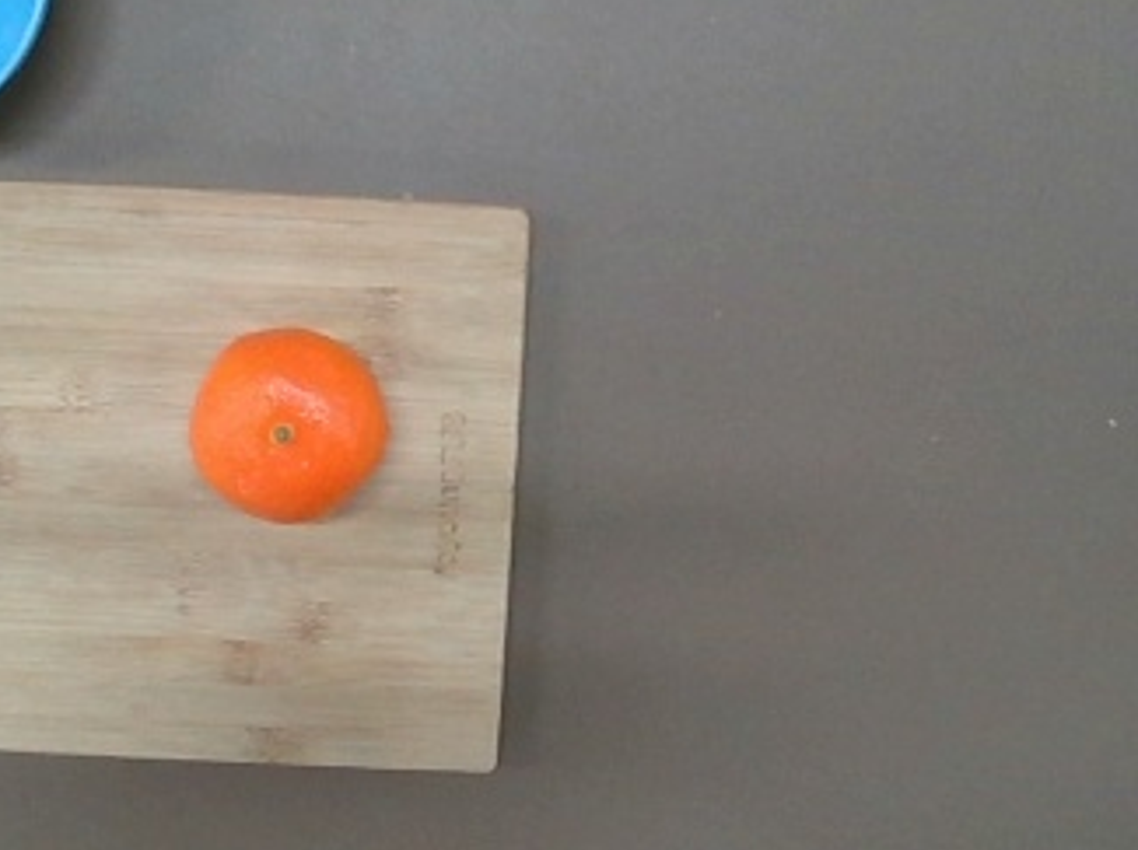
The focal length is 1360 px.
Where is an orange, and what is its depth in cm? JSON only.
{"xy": [292, 421], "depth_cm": 49.6}
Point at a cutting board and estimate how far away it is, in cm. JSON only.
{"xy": [145, 617], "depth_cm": 56.7}
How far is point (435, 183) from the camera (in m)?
0.552
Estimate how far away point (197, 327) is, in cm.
54.7
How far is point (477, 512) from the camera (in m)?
0.561
